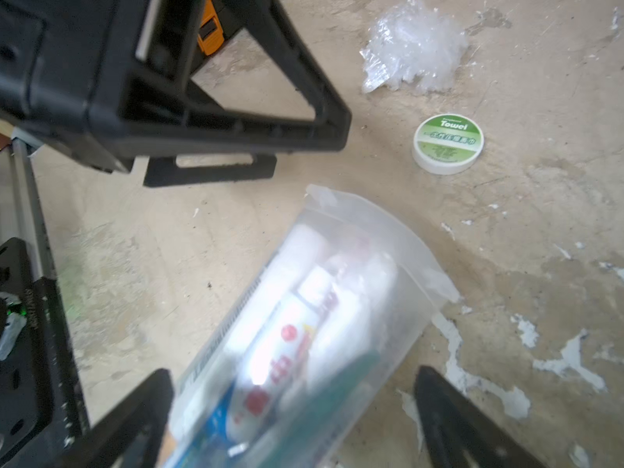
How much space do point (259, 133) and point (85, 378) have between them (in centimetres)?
23.6

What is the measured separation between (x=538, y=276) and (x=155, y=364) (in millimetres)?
255

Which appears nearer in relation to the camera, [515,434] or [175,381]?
[515,434]

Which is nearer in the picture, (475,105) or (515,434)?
(515,434)

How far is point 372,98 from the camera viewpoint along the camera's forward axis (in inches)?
9.78

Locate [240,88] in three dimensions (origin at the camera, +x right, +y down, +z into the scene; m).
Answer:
(-0.083, -0.156, 0.294)

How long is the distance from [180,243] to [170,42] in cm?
18.6

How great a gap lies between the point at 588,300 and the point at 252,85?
0.319 metres

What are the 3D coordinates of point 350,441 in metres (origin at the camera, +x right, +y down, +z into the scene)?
(0.020, 0.106, 0.147)

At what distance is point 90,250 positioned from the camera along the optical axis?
0.242 m

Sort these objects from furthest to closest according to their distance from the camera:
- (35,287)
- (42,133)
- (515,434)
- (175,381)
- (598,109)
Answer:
(35,287)
(598,109)
(175,381)
(515,434)
(42,133)

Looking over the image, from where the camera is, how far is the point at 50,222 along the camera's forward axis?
0.271 m

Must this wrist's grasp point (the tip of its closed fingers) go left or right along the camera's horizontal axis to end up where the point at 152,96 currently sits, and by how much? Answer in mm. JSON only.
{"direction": "left", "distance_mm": 31}

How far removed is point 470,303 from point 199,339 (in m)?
0.180

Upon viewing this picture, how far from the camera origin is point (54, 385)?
7.55 inches

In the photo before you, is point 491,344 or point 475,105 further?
point 475,105

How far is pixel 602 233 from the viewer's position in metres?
0.166

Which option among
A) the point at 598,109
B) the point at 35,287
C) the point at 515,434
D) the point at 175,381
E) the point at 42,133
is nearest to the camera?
the point at 42,133

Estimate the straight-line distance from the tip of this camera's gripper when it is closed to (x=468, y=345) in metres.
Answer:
0.112

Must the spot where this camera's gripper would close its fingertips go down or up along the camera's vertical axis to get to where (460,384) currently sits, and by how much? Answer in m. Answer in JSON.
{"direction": "down", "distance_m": 0.025}

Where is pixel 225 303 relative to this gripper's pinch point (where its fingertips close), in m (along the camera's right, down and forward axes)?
(-0.058, -0.002, 0.098)

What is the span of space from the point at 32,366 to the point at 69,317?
3.9 cm

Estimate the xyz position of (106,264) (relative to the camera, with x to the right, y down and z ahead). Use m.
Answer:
(-0.194, 0.027, 0.231)

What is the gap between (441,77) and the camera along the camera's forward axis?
0.236m

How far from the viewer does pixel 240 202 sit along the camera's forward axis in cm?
22.9

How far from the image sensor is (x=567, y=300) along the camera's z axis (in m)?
0.156

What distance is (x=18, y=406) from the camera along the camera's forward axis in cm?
17.9
